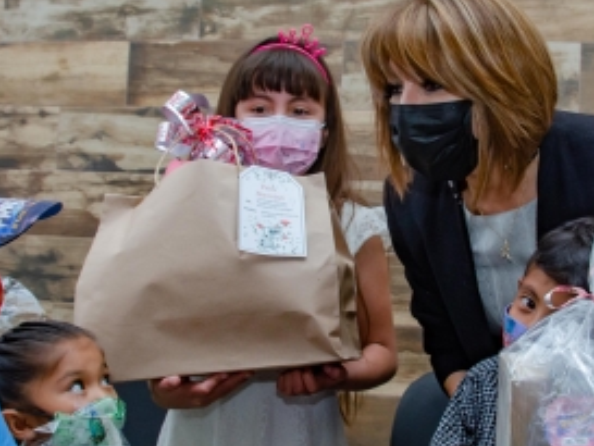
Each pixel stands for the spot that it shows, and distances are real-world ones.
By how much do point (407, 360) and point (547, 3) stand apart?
1.10m

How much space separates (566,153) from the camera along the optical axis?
1922 mm

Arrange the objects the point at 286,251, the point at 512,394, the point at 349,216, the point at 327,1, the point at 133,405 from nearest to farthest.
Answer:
the point at 512,394
the point at 286,251
the point at 349,216
the point at 133,405
the point at 327,1

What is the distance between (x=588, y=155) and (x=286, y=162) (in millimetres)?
570

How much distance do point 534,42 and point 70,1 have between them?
6.36ft

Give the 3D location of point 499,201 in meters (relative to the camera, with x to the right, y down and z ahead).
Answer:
(0.38, -0.04, 1.99)

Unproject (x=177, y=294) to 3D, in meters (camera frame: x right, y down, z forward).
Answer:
(-0.20, 0.12, 1.77)

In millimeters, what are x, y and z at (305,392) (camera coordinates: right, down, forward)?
(16, 314, 1985)

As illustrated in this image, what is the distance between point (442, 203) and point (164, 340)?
1.94 ft

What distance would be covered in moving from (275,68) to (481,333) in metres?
0.66

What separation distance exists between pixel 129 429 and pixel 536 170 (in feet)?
4.08

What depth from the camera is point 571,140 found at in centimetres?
193

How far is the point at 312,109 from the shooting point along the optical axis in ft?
7.02

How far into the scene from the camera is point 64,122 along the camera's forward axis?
3410 millimetres

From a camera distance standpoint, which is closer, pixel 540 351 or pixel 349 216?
pixel 540 351

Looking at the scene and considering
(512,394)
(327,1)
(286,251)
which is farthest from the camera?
(327,1)

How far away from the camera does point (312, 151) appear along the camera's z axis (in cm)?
210

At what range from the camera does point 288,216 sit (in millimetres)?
1821

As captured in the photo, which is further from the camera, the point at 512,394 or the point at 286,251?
the point at 286,251

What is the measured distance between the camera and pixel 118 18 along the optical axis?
338 centimetres

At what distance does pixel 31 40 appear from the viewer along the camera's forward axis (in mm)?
3451

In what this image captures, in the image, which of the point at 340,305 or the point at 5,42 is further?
the point at 5,42

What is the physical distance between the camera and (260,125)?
2.09 m
